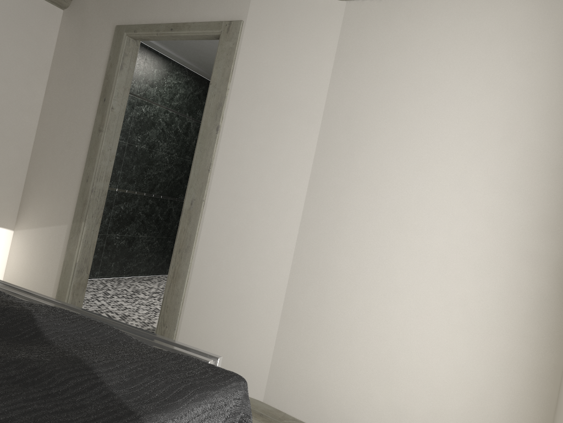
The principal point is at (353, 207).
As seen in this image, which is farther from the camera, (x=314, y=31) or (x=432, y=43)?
(x=314, y=31)

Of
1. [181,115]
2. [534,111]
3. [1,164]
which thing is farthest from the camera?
[181,115]

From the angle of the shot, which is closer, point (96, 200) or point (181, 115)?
point (96, 200)

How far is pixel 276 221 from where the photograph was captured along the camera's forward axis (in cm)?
321

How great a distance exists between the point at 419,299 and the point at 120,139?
439 cm

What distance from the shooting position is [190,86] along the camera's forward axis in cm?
647

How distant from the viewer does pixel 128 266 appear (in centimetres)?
603

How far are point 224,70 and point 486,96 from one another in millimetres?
1891

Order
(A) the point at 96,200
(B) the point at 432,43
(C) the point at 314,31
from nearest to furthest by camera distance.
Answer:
(B) the point at 432,43 < (C) the point at 314,31 < (A) the point at 96,200

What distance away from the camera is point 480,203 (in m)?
2.60

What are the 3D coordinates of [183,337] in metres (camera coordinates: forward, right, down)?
(3.36, -1.19, 0.90)

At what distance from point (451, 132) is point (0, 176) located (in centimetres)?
413

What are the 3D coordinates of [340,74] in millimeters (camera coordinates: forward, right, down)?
(3143, -87, -870)

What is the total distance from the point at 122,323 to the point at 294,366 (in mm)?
1117

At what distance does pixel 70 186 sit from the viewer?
424cm

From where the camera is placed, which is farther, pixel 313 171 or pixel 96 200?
pixel 96 200

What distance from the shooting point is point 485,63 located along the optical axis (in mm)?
2676

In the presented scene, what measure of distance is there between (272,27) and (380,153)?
1260mm

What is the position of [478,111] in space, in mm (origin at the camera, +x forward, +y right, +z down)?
(2661, 693, -533)

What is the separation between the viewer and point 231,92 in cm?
342

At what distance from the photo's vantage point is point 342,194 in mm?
3019

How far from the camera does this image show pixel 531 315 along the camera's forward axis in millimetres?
2400

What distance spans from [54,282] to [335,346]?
280 centimetres
